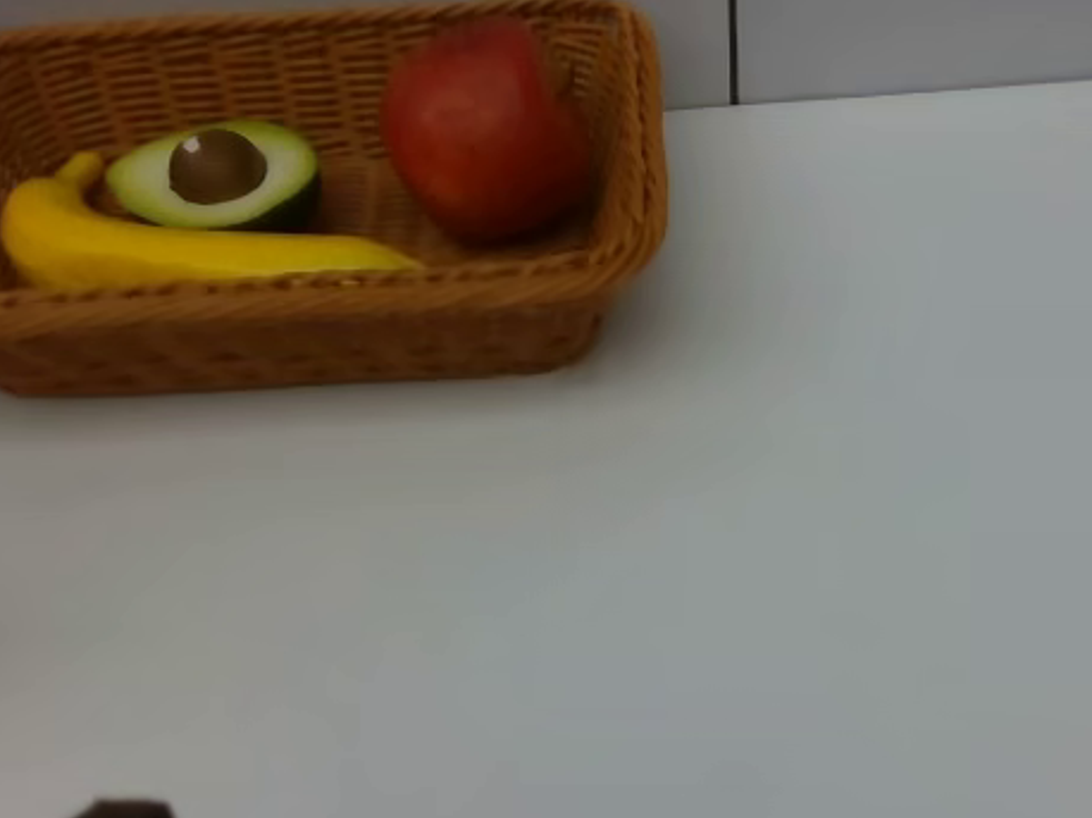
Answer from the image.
Between the red apple and the tan basket, the one that lies farther from the camera is the tan basket.
The camera sees the banana at a depth of 54.0 centimeters.
The breadth of the red apple is about 6.9 centimeters.
The distance separating the tan basket at (27, 98) and the banana at (63, 244) is roughly 11.5 centimeters.
